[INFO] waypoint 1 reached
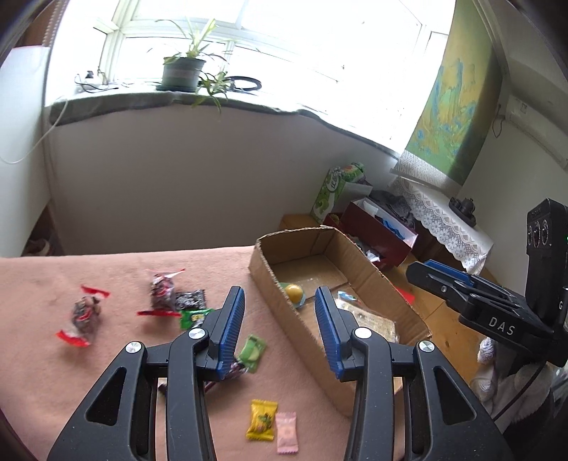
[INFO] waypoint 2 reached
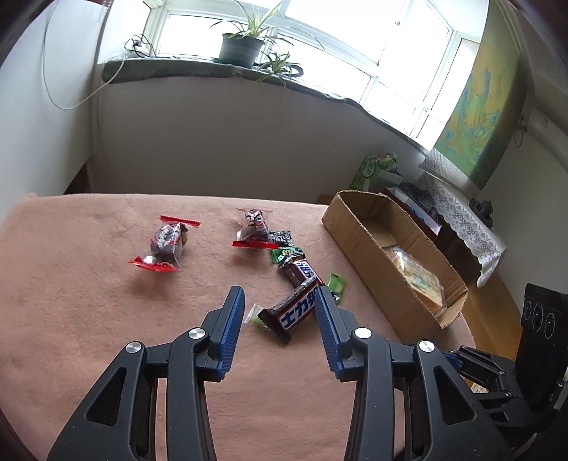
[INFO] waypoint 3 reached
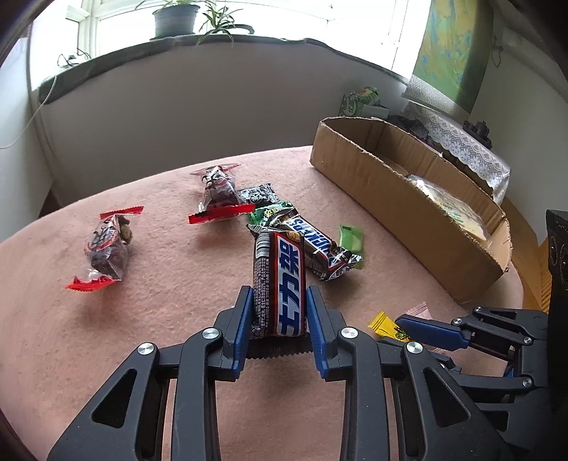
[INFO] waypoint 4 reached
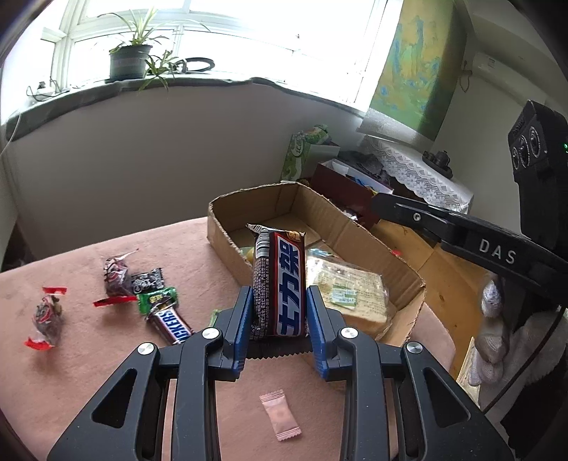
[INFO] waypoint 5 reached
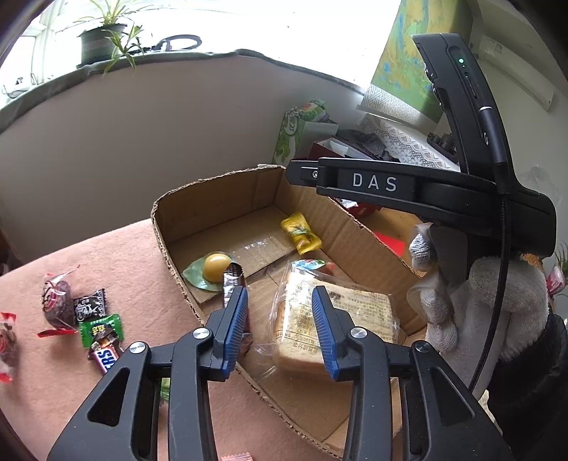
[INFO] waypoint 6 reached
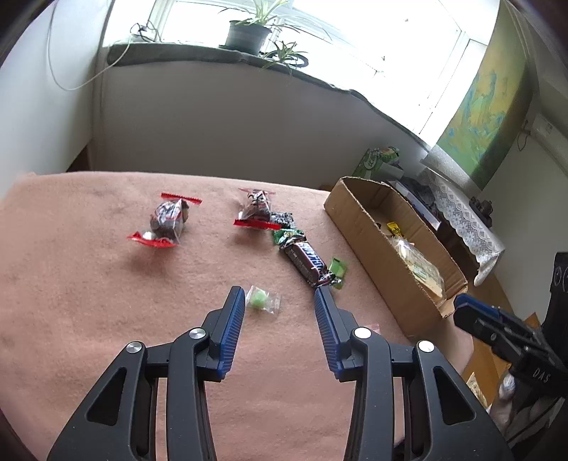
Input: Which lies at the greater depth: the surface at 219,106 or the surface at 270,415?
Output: surface at 219,106
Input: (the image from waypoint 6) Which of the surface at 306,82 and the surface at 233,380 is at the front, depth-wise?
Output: surface at 233,380
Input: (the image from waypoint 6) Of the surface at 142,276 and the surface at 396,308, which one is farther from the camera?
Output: surface at 396,308
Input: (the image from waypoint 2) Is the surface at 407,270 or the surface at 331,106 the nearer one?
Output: surface at 407,270
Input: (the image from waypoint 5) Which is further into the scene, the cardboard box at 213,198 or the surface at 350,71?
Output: surface at 350,71
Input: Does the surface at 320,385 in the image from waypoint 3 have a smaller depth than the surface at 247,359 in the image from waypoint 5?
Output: yes
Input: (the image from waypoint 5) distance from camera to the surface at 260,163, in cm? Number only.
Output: 85.5
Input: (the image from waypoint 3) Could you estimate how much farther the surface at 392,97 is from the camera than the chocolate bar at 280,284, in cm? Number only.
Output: 74.6
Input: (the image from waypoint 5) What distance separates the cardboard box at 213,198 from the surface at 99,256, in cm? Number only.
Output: 14.9
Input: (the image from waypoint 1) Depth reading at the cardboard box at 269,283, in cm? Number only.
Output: 26.2
